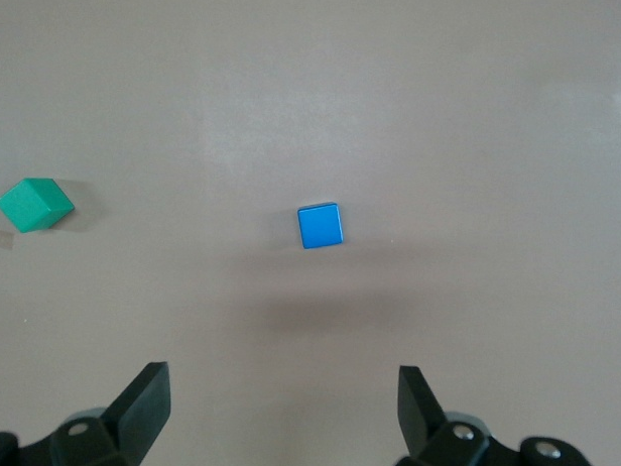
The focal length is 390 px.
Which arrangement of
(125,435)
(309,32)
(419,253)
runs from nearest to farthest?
(125,435)
(309,32)
(419,253)

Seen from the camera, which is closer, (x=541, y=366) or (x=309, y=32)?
(x=309, y=32)

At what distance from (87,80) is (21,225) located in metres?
0.199

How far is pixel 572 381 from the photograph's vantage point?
1.857 feet

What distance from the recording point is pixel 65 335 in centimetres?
54.6

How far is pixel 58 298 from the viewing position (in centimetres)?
53.8

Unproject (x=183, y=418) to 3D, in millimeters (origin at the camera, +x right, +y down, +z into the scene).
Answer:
(-184, 269, 567)

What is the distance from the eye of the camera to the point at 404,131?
0.511 metres

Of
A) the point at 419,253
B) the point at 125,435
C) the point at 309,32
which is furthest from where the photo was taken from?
the point at 419,253

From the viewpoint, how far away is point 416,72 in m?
0.501

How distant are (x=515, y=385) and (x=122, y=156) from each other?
0.639 metres

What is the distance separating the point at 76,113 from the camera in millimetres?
503

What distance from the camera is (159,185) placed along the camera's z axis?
0.518m

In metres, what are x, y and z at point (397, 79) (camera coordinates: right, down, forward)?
(0.113, -0.199, 0.502)

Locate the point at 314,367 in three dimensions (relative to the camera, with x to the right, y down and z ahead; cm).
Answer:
(0.5, 19.2, 55.7)

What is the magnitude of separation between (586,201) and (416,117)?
26.3 cm

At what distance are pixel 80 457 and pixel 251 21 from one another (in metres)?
0.508

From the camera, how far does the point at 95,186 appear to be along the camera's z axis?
517 mm

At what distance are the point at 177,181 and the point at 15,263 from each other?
25.3 centimetres

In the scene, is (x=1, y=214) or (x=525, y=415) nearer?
(x=1, y=214)

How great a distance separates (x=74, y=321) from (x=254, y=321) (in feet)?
0.828

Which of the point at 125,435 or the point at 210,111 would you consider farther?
the point at 210,111

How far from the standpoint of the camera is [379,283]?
0.541m
